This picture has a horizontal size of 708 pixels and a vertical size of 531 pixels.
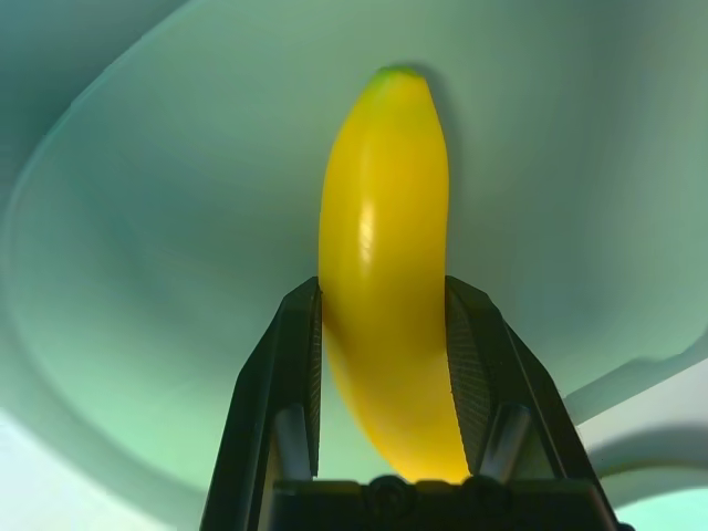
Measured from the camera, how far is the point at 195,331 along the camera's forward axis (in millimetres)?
141

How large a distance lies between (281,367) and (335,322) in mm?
35

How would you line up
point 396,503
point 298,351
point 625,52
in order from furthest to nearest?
point 625,52 > point 298,351 > point 396,503

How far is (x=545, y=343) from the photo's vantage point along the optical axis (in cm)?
15.8

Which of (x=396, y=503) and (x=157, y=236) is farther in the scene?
(x=157, y=236)

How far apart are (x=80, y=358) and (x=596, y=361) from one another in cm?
18.4

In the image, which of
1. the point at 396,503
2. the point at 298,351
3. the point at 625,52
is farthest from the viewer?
the point at 625,52

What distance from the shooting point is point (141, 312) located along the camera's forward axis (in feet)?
0.446

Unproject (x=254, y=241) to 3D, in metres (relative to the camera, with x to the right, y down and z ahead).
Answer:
(-0.028, -0.007, 0.129)

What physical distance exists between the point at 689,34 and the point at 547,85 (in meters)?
0.043

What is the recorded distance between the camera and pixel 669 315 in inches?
6.35

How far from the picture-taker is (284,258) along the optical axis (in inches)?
5.22

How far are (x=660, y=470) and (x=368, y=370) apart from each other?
17.1cm

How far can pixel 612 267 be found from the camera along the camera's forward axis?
14.9 cm

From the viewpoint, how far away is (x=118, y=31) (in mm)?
104

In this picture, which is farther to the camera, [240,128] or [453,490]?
[240,128]

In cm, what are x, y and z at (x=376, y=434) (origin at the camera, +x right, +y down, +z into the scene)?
(0.8, 5.0, 12.8)

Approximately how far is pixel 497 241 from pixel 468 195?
19 millimetres

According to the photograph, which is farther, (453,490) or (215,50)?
(215,50)

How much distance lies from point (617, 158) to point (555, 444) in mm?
98

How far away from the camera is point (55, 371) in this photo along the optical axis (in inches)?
5.48

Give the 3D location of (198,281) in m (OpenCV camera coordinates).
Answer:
(-0.046, 0.005, 0.133)

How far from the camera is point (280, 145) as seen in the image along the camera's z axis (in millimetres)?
119
